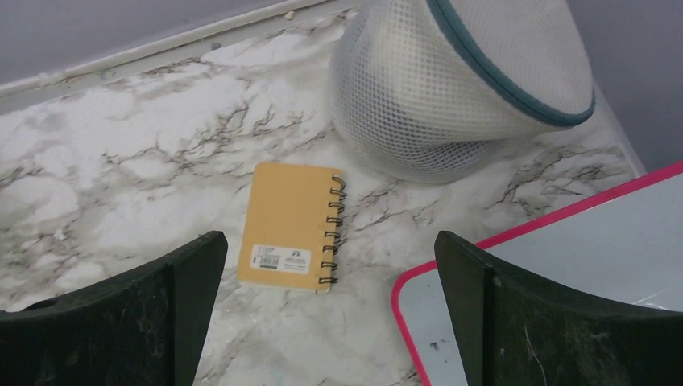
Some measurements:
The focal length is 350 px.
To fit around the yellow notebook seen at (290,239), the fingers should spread 8.2 cm.
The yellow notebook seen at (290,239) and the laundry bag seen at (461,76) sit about 18.2 cm from each other.
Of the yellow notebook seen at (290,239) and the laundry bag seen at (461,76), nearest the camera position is the laundry bag.
